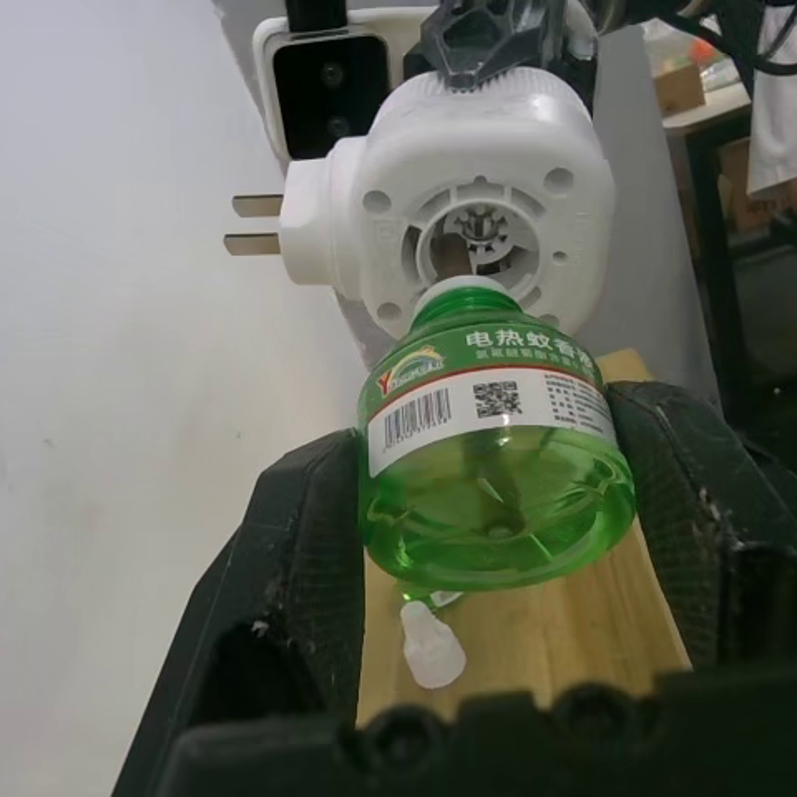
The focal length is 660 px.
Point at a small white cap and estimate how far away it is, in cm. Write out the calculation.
Pixel: (427, 646)
Edge pixels: (410, 601), (447, 684)
Apparent size = √((447 − 410)² + (684 − 601)²) = 91 px
Actual size ≈ 4.6 cm
Depth = focal length × actual size / apparent size = 660 × 4.6 / 91 = 33.4 cm
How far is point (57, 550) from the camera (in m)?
0.31
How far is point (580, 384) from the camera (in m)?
0.10
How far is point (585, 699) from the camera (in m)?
0.06
